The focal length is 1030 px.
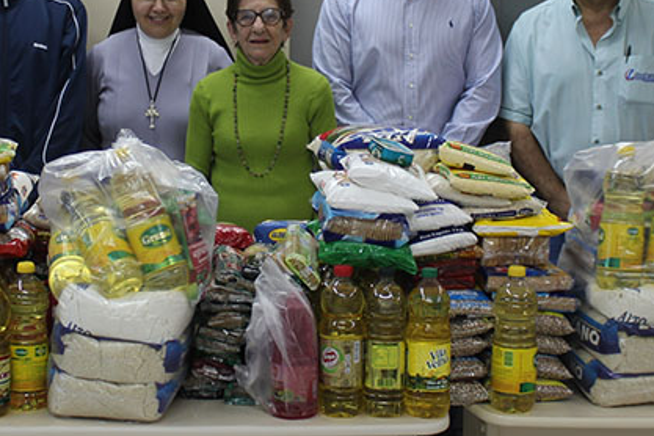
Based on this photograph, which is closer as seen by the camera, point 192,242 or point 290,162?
point 192,242

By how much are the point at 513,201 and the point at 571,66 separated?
145 cm

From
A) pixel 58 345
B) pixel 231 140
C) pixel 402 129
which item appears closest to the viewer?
pixel 58 345

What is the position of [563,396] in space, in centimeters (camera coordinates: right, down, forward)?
(43, 32, 198)

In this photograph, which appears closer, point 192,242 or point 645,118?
point 192,242

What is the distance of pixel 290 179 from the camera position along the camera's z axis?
3011mm

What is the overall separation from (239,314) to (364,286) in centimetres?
24

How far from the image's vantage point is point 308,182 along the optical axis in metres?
3.03

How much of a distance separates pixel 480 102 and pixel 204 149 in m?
0.95

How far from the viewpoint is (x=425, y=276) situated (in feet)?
6.10

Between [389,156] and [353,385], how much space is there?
0.46 meters

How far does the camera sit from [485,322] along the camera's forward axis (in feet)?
6.37

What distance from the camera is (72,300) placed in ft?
5.69

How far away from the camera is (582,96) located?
11.1ft

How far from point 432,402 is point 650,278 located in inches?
18.0

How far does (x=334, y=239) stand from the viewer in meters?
1.89

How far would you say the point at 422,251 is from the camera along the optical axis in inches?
76.2

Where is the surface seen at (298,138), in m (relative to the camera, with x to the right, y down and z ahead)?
(-0.08, -0.24, 3.03)

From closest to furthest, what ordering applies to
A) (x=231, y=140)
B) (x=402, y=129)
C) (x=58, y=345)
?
1. (x=58, y=345)
2. (x=402, y=129)
3. (x=231, y=140)

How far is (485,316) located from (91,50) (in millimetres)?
1978

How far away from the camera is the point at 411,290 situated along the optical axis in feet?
6.26

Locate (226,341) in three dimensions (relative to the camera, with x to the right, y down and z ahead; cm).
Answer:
(-19, 23, 194)

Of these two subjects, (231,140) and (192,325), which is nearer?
(192,325)
